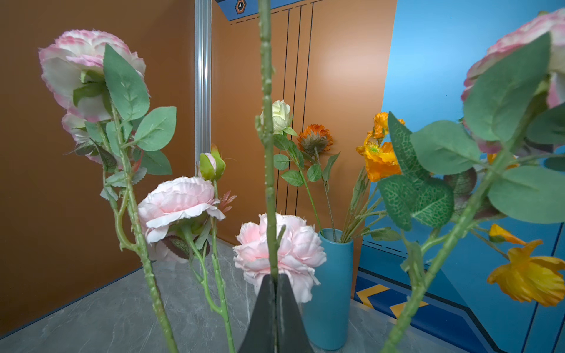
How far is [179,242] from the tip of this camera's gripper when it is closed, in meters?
0.106

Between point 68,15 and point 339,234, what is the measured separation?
770mm

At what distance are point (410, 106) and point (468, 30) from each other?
15.5cm

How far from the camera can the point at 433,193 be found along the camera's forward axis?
0.445ft

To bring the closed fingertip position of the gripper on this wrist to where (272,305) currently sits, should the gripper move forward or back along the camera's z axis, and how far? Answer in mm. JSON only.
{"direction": "back", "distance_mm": 21}

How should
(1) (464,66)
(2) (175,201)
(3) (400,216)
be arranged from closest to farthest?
(3) (400,216)
(2) (175,201)
(1) (464,66)

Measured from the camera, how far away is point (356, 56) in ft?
1.643

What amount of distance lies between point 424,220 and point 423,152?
0.147 feet

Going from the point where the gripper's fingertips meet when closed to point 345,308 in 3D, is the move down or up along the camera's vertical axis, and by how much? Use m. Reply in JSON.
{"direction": "down", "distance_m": 0.213}

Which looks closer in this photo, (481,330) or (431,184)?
(431,184)

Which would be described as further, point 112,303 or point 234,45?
point 234,45

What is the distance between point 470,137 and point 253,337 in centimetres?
15.3

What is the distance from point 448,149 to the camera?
0.391 ft

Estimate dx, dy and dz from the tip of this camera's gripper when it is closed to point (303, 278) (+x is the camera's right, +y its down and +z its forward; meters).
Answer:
(0.023, 0.029, 0.062)

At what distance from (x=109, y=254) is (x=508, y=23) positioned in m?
1.065

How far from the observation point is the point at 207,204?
6.59 inches

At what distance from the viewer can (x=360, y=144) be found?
52.1cm

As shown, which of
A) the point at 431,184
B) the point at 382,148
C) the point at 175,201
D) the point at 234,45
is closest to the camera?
the point at 431,184

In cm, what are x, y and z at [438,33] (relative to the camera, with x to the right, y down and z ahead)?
(34.3, -27.0, 41.6)

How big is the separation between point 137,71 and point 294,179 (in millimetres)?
336

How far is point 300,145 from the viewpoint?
1.832 feet

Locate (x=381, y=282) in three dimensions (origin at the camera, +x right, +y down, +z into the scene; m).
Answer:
(0.284, 0.282, 0.531)

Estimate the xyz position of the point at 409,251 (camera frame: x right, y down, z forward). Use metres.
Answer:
(0.085, 0.048, 0.125)

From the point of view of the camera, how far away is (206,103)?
76.2cm

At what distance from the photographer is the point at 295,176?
0.446 meters

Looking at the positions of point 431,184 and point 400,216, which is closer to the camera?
point 400,216

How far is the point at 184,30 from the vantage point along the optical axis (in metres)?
0.679
